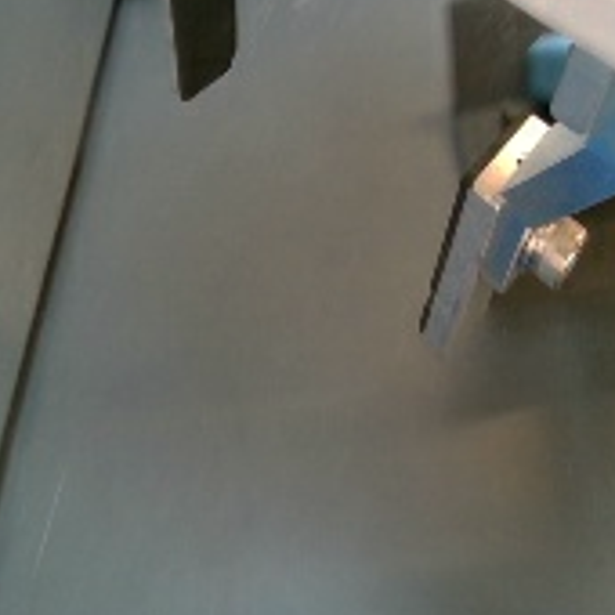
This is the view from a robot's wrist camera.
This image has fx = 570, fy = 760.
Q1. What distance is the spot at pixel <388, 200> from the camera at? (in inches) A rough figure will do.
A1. The depth of the spot at pixel <388, 200> is 11 inches.

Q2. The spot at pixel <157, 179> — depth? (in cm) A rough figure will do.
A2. In camera coordinates, the spot at pixel <157, 179> has a depth of 30 centimeters.

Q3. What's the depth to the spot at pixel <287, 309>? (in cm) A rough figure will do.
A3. Looking through the camera, the spot at pixel <287, 309> is about 25 centimeters away.

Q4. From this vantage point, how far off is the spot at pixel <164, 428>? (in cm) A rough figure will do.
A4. The camera is separated from the spot at pixel <164, 428> by 24 centimeters.

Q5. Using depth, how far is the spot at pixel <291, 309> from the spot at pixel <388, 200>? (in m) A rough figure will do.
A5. The actual distance between the spot at pixel <291, 309> and the spot at pixel <388, 200> is close to 0.06 meters.

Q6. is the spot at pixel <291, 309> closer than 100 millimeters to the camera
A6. No.

